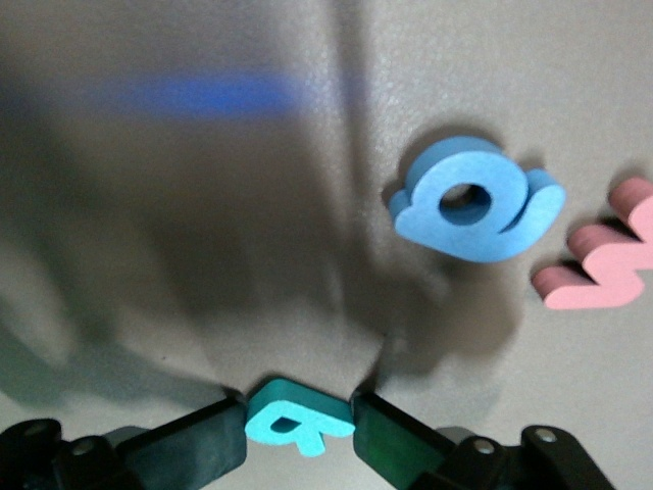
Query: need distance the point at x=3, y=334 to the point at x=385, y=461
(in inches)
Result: 4.0 in
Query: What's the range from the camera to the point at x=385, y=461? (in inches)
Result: 3.6 in
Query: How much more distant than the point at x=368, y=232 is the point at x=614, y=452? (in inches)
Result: 3.3 in
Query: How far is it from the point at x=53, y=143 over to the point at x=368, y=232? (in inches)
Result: 2.6 in
